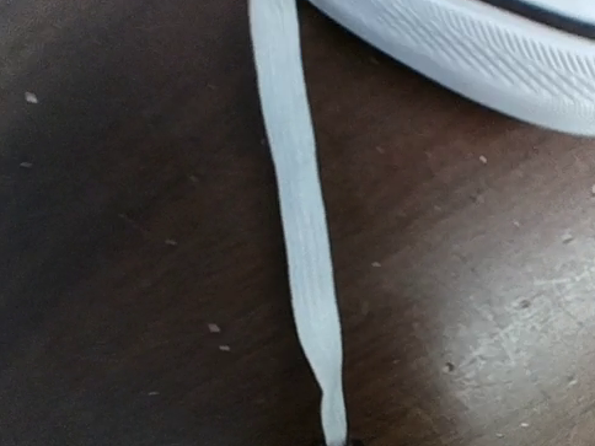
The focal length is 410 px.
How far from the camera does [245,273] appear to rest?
0.10m

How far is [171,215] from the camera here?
104 millimetres

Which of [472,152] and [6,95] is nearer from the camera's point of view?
[472,152]

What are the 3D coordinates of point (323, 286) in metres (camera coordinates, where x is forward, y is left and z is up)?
(0.098, -0.006, -0.015)

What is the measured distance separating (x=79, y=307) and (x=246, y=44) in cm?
8.7

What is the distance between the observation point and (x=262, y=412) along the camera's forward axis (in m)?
0.10

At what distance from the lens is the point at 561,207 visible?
90 millimetres

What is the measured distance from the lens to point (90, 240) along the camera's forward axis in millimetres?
108

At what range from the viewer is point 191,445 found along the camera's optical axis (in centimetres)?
10.4

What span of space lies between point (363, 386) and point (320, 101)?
0.235 ft

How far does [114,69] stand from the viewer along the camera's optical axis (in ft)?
0.35

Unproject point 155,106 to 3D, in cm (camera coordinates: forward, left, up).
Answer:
(10.5, 3.9, 3.2)

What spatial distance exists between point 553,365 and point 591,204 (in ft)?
0.14

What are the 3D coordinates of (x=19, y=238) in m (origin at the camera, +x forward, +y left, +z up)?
(0.112, 0.089, -0.004)

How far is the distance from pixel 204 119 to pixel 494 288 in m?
0.09

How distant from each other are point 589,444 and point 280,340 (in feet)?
0.32

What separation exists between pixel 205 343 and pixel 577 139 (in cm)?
11.1

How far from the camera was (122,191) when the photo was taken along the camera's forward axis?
0.349 ft

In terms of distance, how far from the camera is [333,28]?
98 mm
